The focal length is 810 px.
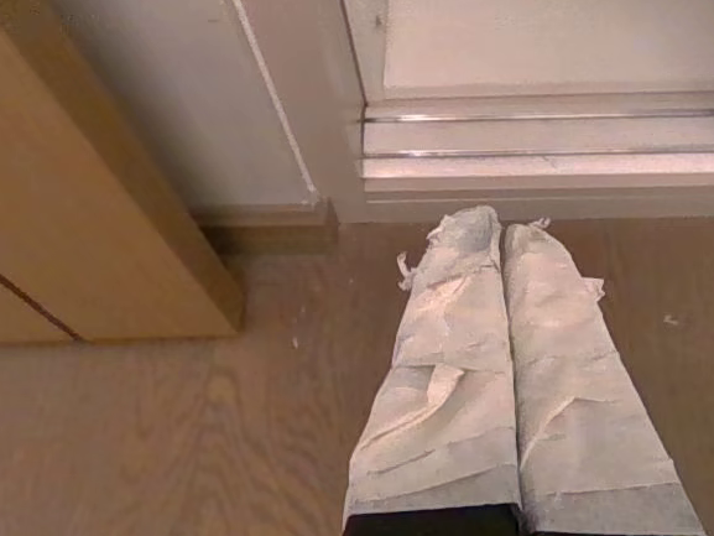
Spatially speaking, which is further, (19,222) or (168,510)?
(168,510)

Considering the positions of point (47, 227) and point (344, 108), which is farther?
point (344, 108)

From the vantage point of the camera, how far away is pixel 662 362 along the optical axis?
732mm

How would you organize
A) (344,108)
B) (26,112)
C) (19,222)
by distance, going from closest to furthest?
(26,112) → (19,222) → (344,108)

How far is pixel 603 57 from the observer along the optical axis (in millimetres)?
803

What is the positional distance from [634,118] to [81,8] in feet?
1.663

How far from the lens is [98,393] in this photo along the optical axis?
801 mm

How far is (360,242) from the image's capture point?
2.736 feet

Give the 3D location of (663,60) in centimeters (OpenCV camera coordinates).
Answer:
(31.0, -21.0, 79.1)

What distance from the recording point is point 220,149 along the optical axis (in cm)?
70.5

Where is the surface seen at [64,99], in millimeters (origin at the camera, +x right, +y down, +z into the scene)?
(-163, -94, 463)

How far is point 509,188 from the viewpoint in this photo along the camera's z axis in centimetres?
77.9

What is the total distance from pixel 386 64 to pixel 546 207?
22.2cm

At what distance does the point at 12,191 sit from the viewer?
54.2cm

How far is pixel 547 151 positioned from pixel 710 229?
7.33 inches

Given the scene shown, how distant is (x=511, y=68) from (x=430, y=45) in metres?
0.090

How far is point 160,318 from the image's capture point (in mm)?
748

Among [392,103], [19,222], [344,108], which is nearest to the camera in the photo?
[19,222]

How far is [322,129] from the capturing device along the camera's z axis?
2.268 ft

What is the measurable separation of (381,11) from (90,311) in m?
0.411

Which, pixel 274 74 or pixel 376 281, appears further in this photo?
pixel 376 281

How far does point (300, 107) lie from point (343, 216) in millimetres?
188

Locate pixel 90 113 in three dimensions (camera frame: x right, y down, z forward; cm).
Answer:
(-15.8, -9.2, 49.4)
